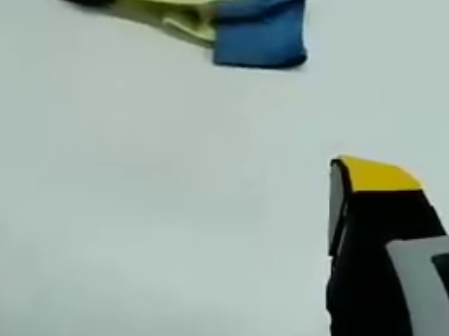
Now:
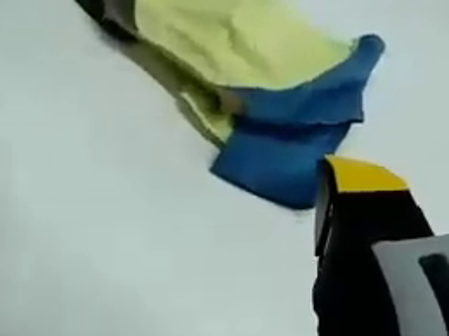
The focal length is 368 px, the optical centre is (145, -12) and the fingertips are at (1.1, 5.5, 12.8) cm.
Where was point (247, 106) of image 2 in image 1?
[219, 9]
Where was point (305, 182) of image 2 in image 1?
[289, 46]
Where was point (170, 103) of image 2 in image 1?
[157, 32]
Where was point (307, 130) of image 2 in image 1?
[272, 11]
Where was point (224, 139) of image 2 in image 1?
[211, 38]
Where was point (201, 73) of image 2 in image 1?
[174, 1]
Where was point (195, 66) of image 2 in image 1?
[165, 0]
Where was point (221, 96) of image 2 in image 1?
[196, 9]
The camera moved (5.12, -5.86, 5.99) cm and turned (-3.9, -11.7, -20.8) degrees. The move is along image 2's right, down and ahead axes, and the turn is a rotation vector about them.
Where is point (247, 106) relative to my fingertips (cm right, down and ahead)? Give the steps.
Match in image 1: (219, 9)
Lens distortion: too large to triangulate
Depth ≈ 26.4 cm
Right of the camera ≈ 7.8 cm
Down from the camera ≈ 9.0 cm
Offset = (right, down, depth) − fingertips = (7.8, 9.0, 26.4) − (1.1, 5.5, 12.8) = (6.7, 3.5, 13.6) cm
Is that point where the fingertips would close? no
